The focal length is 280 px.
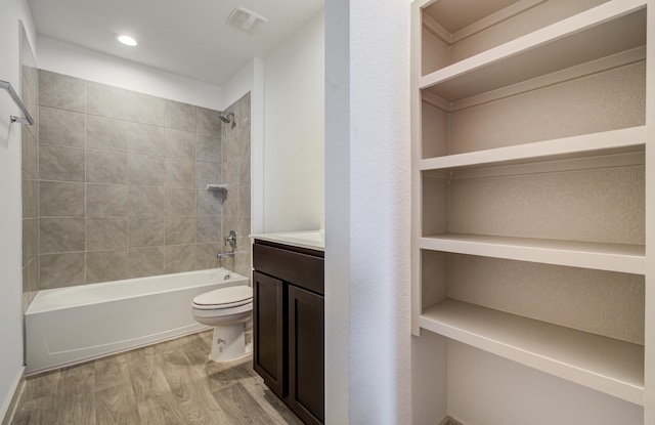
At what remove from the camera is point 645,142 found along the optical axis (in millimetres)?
650

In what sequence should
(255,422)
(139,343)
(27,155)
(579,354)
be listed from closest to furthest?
1. (579,354)
2. (255,422)
3. (27,155)
4. (139,343)

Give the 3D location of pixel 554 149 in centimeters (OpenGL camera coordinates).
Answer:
(63, 18, -79)

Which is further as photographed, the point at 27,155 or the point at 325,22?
the point at 27,155

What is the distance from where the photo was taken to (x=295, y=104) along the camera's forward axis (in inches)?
89.4

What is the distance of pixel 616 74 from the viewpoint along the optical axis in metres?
0.90

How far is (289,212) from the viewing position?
2.37 meters

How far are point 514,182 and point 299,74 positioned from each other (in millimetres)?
1762

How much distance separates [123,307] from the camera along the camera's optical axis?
2266mm

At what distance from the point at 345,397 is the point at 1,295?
1.84 meters

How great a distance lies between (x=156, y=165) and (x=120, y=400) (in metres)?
2.09

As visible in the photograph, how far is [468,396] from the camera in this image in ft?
4.12

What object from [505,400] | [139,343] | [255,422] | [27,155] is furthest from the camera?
[139,343]

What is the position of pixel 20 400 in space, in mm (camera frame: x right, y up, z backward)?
(-1780, -1093, -1637)

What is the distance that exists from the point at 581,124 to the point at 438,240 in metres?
0.62

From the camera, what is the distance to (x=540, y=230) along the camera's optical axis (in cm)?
106

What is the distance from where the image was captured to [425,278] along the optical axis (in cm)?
118

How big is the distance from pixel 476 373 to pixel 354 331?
0.75m

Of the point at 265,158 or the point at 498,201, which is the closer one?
the point at 498,201

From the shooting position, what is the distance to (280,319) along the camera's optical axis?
4.79ft

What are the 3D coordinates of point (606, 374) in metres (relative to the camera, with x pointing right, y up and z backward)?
(0.71, -0.41, -0.72)

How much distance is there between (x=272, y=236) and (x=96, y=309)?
1.66 metres

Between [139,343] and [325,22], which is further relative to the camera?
[139,343]
